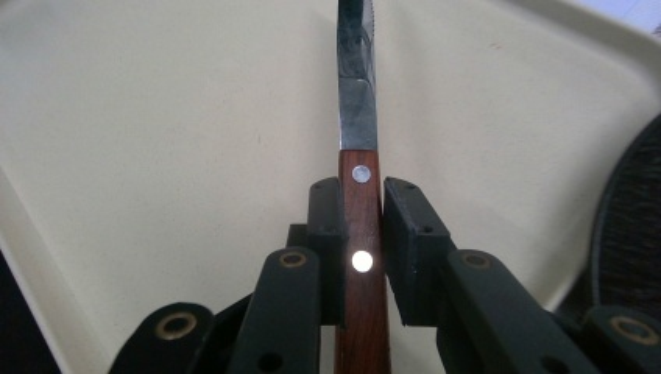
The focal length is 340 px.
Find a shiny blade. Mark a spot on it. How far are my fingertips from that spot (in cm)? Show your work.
Where the fingertips would meet: pixel (356, 206), depth ≈ 11.2 cm
Shiny blade: pixel (359, 125), depth ≈ 10.0 cm
Forward = object depth - fingertip depth = 10.0 - 11.2 = -1.2 cm
Right of the fingertips ≈ 0.0 cm
Down from the fingertips ≈ -2.5 cm
Straight-line distance = sqrt(forward^2 + right^2 + down^2) = sqrt((-1.2)^2 + 0.0^2 + (-2.5)^2) = 2.8 cm
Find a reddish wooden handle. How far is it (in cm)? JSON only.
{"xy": [360, 337], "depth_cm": 8.0}
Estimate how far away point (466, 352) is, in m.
0.060
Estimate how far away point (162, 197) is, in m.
0.169
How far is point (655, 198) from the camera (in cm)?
11.3
